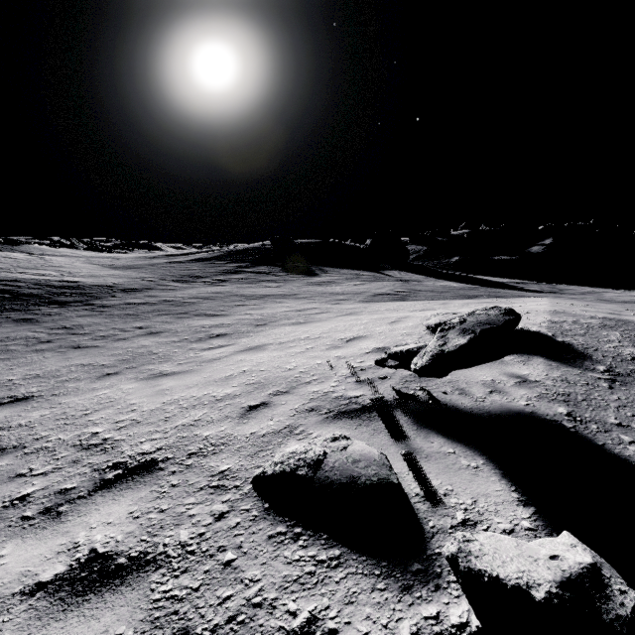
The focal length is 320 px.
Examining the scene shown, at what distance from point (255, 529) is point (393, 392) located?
205 cm

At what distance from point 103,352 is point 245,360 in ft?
13.7

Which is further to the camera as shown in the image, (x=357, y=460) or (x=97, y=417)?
(x=97, y=417)

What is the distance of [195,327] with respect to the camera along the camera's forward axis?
9.56 meters

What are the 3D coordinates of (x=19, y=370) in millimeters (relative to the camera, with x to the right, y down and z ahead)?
(-6265, 1115, 6672)

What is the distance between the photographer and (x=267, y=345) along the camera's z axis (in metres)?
6.76

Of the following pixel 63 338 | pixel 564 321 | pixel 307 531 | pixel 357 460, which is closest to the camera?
pixel 307 531

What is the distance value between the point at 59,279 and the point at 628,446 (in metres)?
22.4

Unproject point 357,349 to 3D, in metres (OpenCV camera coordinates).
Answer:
(0.67, 0.54, 5.28)

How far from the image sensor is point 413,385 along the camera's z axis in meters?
3.65

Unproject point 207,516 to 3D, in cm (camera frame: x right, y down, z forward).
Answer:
(-76, 137, 219)

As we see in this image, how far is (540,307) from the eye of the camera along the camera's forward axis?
6.45 m

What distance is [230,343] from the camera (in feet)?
25.2

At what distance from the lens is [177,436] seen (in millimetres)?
3381

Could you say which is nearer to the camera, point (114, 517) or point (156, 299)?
point (114, 517)

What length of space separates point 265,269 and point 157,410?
20.4m

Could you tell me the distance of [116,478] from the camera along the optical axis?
280cm

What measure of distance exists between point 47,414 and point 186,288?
43.4 ft

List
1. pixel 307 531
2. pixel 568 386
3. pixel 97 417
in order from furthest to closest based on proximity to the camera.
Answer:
pixel 97 417 > pixel 568 386 > pixel 307 531

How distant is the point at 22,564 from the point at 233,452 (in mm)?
1455

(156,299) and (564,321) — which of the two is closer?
(564,321)

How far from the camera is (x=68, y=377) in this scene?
617cm

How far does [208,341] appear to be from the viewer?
26.3 feet
